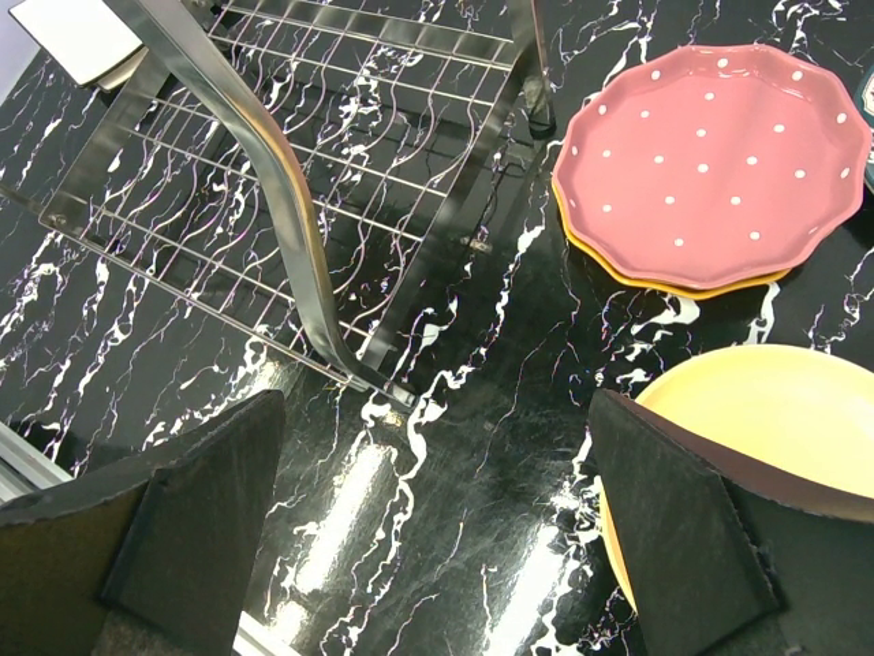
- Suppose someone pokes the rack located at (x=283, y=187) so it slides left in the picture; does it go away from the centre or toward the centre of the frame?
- away from the centre
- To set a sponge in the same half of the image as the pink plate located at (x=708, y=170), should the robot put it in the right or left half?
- right
